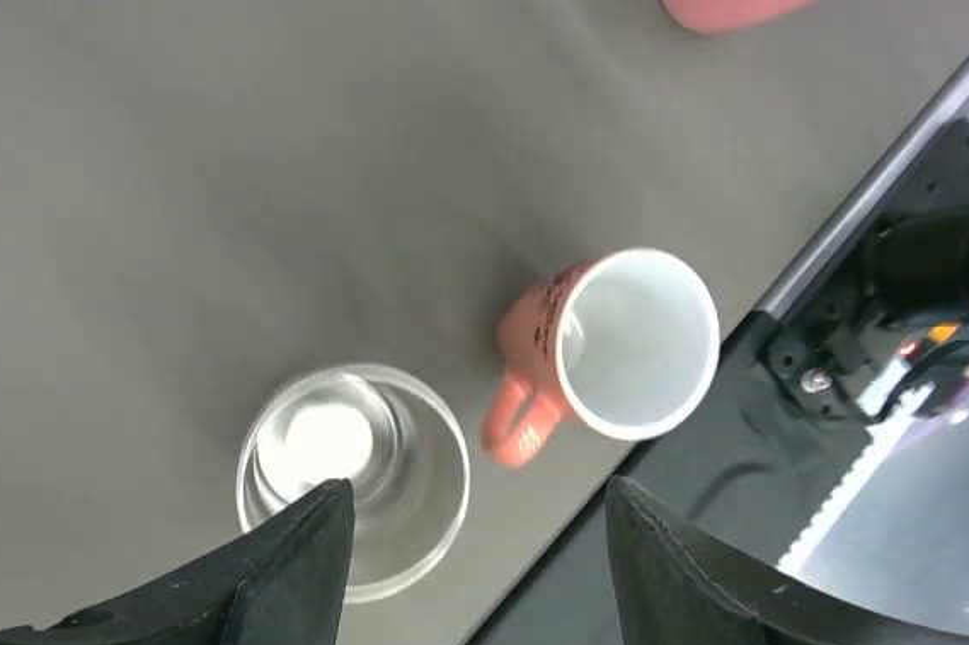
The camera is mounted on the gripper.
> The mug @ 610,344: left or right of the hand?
I'm going with right.
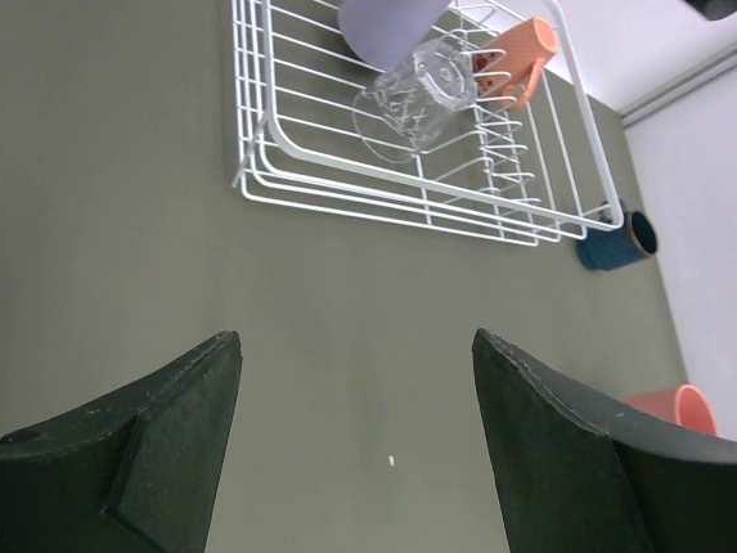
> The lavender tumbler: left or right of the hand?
I'm going with right.
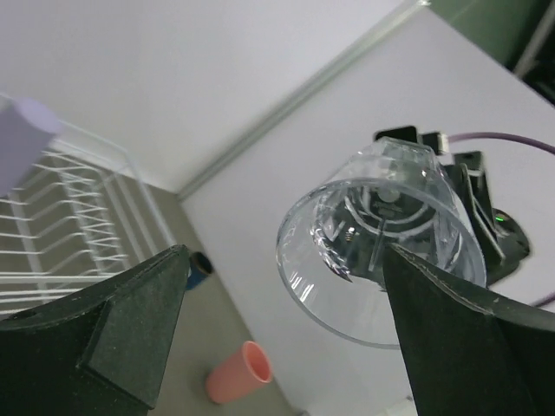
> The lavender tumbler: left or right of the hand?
I'm going with left.
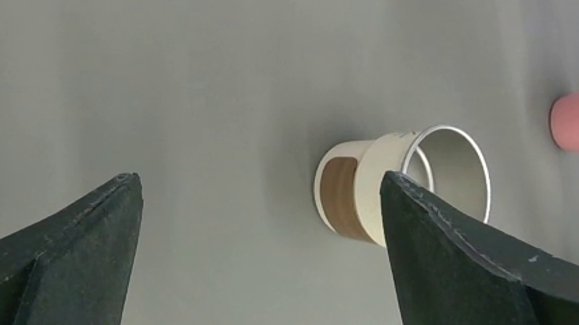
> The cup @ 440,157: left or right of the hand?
I'm going with right.
